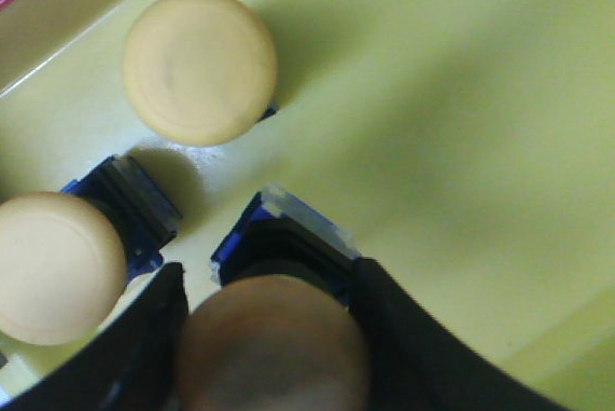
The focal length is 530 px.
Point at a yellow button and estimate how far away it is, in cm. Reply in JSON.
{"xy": [199, 68], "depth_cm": 12.9}
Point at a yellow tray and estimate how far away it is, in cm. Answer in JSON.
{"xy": [444, 124], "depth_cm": 20.6}
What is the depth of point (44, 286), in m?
0.133
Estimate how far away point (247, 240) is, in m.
0.136
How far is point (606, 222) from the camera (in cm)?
20.7
